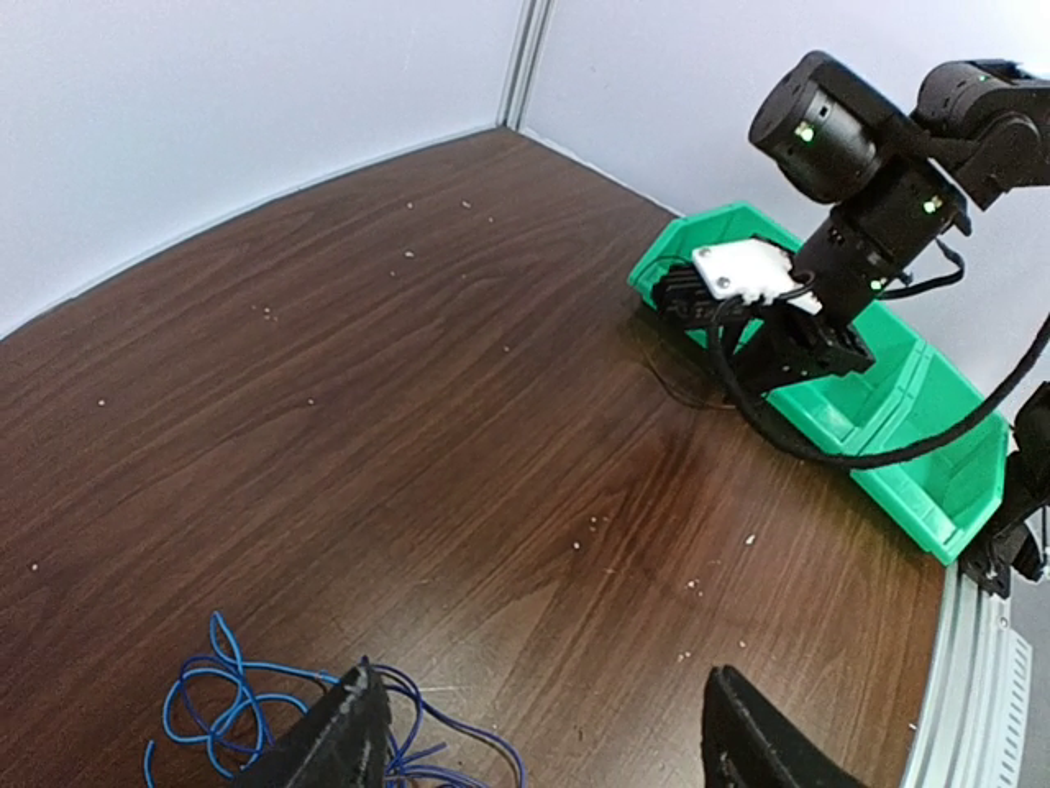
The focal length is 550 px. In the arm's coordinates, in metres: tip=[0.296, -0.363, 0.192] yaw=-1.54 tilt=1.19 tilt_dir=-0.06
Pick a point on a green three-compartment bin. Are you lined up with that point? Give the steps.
Green three-compartment bin: at (898, 381)
Going straight down, the gripper lands at: (462, 774)
Gap right in the picture: about 0.312 m
Gap up in the picture: about 0.253 m
Picture right, in the arm's axes = (cos(yaw), sin(yaw)) = (cos(-1.54), sin(-1.54)) = (0.031, -1.000)
Picture up, in the arm's axes = (-sin(yaw), cos(yaw)) = (1.000, 0.031)
Move = gap right * picture right + gap up * picture up = 0.312 * (0.031, -1.000) + 0.253 * (1.000, 0.031) = (0.263, -0.304) m
Goal = tip + move = (0.296, -0.363) + (0.263, -0.304) = (0.559, -0.667) m
Length of the move = sqrt(0.263^2 + (-0.304)^2) = 0.402 m
Lined up (within 0.02 m)? 0.402 >= 0.02, so no
